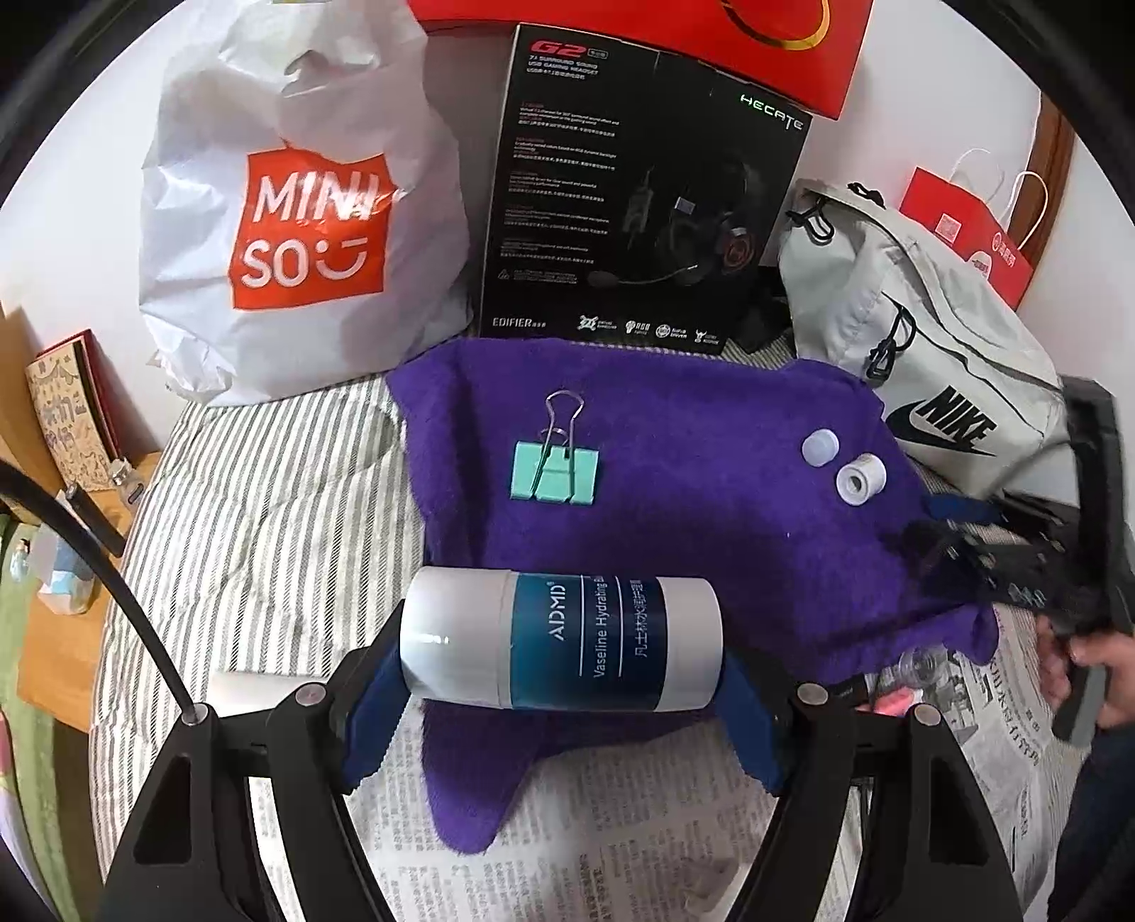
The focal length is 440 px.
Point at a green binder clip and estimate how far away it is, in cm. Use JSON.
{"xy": [550, 471], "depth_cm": 21.5}
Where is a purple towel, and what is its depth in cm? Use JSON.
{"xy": [707, 488], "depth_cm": 24.3}
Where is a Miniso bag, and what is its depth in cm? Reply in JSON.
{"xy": [305, 232], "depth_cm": 15.1}
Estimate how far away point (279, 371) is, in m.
0.218
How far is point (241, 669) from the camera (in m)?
0.142
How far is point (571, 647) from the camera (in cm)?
8.7
